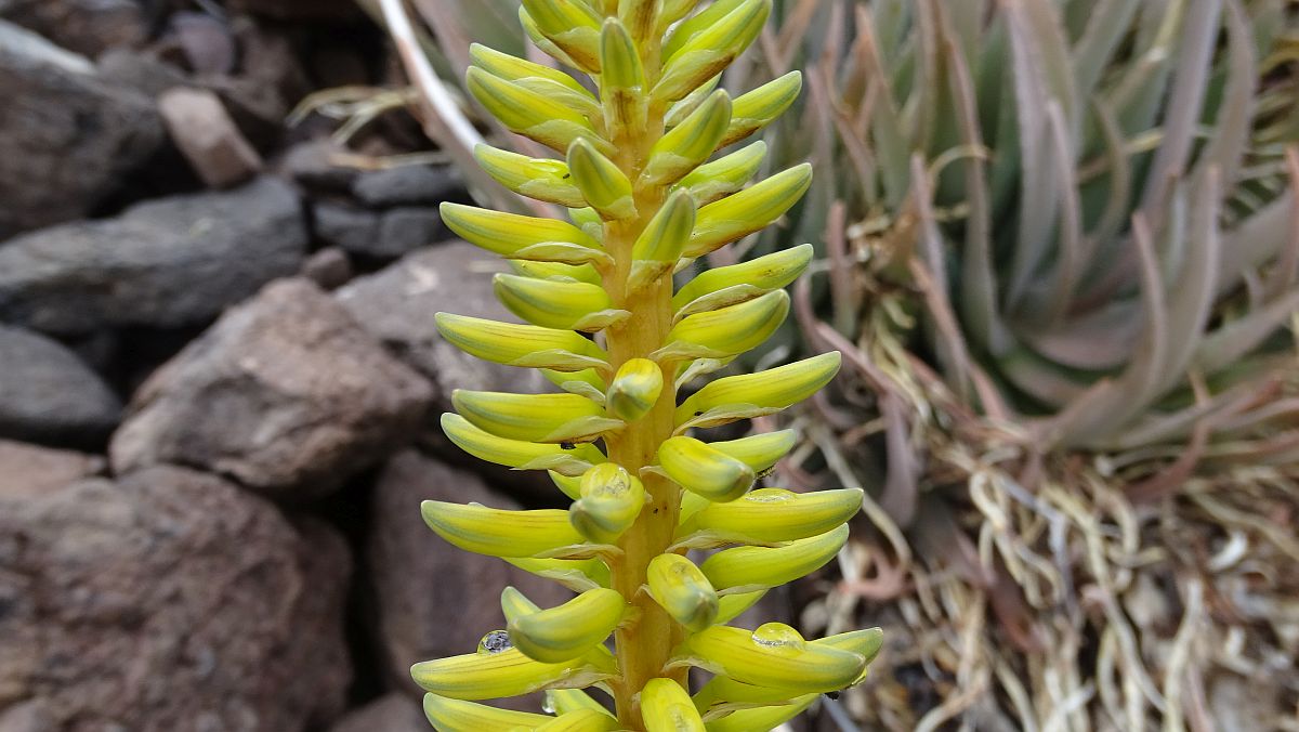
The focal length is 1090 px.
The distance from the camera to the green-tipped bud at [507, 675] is 14.4 cm.
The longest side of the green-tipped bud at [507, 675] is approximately 2.7 cm.
